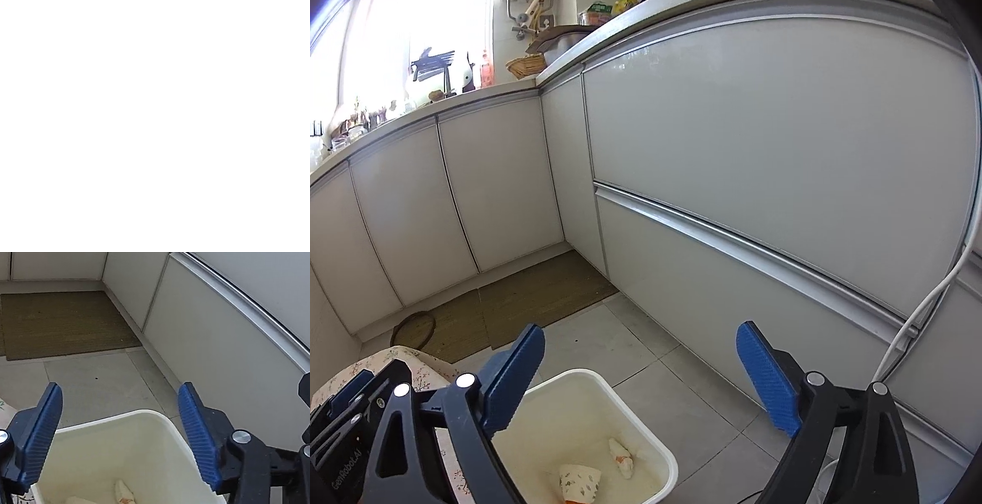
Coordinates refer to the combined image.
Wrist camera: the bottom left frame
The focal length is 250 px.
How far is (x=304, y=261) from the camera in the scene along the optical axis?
357 millimetres

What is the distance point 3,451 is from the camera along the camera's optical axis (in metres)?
0.071

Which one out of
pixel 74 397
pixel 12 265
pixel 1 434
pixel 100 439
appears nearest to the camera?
pixel 1 434

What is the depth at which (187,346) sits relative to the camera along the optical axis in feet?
2.179

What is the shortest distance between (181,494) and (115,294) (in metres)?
0.791

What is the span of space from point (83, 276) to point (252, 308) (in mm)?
755

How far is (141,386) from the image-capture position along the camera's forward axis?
31.14 inches

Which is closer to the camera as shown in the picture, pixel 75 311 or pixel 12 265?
pixel 12 265

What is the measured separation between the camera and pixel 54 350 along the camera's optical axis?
0.767 meters

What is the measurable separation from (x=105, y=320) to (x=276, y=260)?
2.314 feet

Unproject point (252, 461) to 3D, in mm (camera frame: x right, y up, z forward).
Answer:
(32, -29, 77)

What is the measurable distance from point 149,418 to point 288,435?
0.290 m

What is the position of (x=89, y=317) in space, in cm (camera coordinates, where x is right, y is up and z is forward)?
(-25.2, 23.4, 94.2)

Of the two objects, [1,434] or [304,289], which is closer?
[1,434]

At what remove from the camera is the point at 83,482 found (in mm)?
483

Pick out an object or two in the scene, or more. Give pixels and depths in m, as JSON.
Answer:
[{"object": "white square bin", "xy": [163, 419], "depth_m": 0.388}, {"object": "crumpled tissue", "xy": [125, 499], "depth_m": 0.501}]

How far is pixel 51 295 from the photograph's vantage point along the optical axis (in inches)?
37.50

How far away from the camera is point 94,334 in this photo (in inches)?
34.96
